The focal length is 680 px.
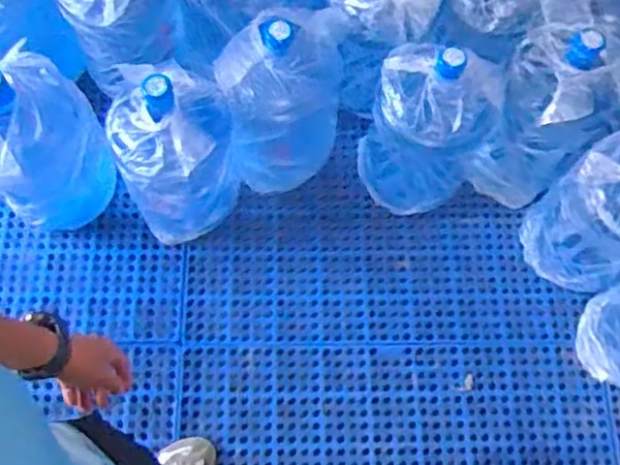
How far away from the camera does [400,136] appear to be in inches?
56.80

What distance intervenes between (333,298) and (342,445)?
13.63 inches

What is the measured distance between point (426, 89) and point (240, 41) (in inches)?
15.72

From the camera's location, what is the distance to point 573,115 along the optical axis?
4.626 ft

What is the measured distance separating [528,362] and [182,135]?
3.181ft

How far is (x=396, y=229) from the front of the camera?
5.657 ft

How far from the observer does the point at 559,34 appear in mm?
1454

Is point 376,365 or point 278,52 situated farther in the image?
point 376,365

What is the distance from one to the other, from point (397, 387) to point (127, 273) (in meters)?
0.72

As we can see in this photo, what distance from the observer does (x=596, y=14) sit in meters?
1.49

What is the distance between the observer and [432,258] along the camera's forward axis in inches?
67.23

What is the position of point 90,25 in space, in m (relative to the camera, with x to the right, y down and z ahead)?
(-0.497, -0.469, 1.522)

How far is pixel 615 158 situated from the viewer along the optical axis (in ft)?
4.45

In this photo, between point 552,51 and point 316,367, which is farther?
point 316,367

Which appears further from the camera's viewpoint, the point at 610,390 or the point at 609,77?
the point at 610,390

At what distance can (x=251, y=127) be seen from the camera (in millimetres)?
1451

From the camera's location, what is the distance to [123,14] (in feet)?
4.94

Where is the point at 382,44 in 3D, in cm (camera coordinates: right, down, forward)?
(16.3, -42.7, 153.4)

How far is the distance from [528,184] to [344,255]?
1.578 ft

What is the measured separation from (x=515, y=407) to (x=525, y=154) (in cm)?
58.9

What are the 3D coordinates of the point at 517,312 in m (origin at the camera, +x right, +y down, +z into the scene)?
(0.506, 0.195, 1.663)
